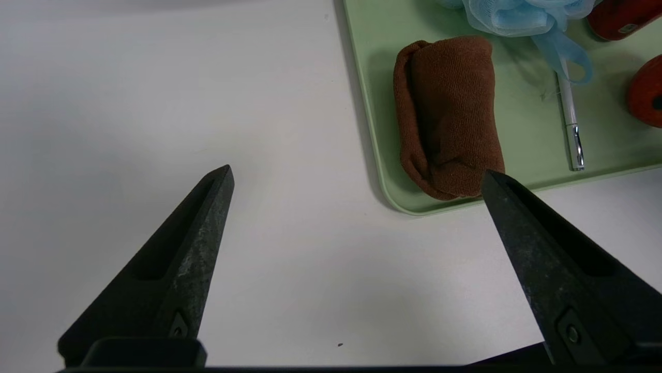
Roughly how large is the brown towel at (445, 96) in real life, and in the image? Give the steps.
Physical size ≈ 12.2 cm
Edges: (439, 41), (456, 197)
Size in the image = √((456 - 439)² + (197 - 41)²) = 157 px
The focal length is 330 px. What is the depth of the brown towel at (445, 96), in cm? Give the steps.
Distance from the camera = focal length × physical size / size in the image = 330 × 12.2 / 157 = 25.6 cm
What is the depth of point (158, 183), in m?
0.277
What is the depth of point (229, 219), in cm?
28.3
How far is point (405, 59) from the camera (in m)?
0.275
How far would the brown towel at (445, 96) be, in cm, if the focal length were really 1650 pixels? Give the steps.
Distance from the camera = focal length × physical size / size in the image = 1650 × 12.2 / 157 = 128.2 cm
